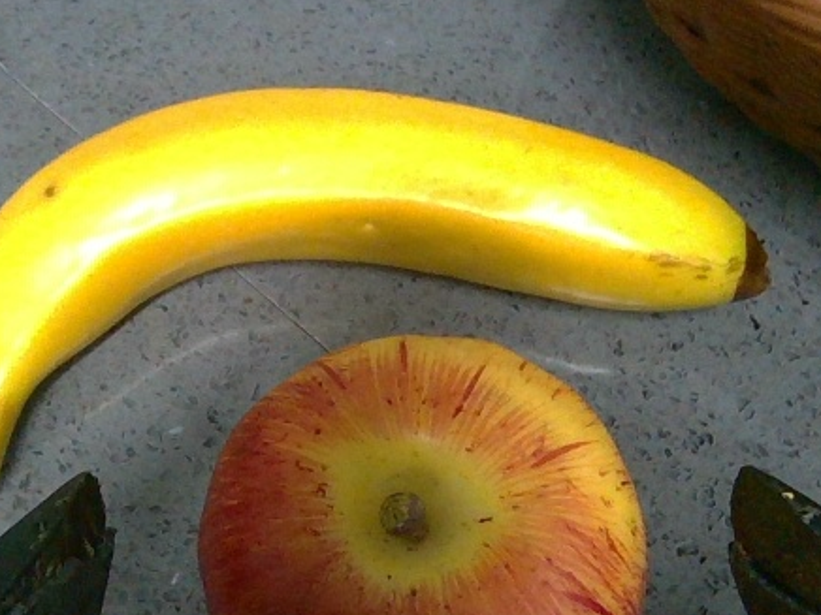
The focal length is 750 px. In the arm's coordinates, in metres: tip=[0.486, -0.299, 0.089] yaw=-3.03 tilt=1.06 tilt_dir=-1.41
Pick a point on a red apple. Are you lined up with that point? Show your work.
Red apple: pixel (418, 548)
Where the gripper would land if lowered vertically: (398, 494)
Offset right in the picture ~ 0.002 m
Offset up in the picture ~ -0.007 m
Picture right, in the arm's axes = (cos(yaw), sin(yaw)) = (cos(-3.03), sin(-3.03)) = (-0.994, -0.111)
Picture up, in the arm's axes = (-sin(yaw), cos(yaw)) = (0.111, -0.994)
Move = offset right * picture right + offset up * picture up = 0.002 * (-0.994, -0.111) + (-0.007) * (0.111, -0.994) = (-0.003, 0.007) m
New position = tip + move = (0.486, -0.299) + (-0.003, 0.007) = (0.483, -0.292) m
Length of the move = sqrt((-0.003)**2 + 0.007**2) = 0.008 m
Lined up (within 0.02 m)? 0.008 < 0.02, so yes
